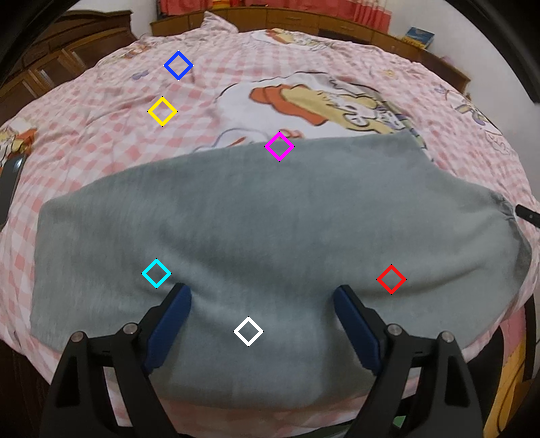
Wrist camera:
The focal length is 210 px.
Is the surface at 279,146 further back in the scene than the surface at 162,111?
No
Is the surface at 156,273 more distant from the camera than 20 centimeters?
No
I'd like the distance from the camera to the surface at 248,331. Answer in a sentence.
The camera is 10.6 centimeters from the surface at 248,331.
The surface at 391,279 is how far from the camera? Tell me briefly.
Depth: 11.7 centimeters.
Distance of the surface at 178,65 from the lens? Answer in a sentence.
It's 32.6 centimeters away.
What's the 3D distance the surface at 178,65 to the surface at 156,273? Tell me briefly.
Around 46.3 centimeters.
